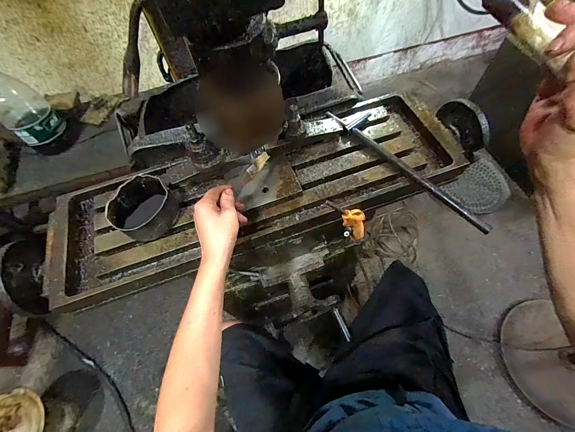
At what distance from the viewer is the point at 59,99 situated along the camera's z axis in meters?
1.239

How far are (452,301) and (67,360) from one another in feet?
5.932

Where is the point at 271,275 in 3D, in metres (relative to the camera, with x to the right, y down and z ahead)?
(-0.037, 0.140, 0.655)

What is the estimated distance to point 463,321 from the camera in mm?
1249

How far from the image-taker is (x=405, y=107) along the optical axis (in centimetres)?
63.2

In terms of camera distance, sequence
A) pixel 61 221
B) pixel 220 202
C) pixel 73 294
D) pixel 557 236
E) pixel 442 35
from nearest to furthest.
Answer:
pixel 557 236 < pixel 220 202 < pixel 73 294 < pixel 61 221 < pixel 442 35

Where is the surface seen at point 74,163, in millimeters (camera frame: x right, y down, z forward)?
(-965, -239, 1264)

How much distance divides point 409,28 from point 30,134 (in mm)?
2041

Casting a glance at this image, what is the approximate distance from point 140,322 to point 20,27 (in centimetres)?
138.1

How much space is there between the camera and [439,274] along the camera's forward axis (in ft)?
4.392

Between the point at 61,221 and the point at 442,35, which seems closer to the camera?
the point at 61,221

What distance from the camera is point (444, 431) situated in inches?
11.12

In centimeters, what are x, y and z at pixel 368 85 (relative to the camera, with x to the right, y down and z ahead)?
(57.6, -91.9, 197.4)

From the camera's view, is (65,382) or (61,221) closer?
(61,221)

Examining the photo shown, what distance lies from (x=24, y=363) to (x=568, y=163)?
1.913 metres

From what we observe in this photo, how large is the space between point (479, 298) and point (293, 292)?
41.55 inches

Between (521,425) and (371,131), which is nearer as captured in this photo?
(371,131)

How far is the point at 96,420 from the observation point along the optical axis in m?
1.120

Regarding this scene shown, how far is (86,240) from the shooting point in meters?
0.563

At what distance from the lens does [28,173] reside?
1268 mm

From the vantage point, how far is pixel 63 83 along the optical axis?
141.1 centimetres

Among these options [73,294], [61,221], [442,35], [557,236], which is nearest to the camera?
[557,236]

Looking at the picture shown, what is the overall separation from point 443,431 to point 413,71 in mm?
2287
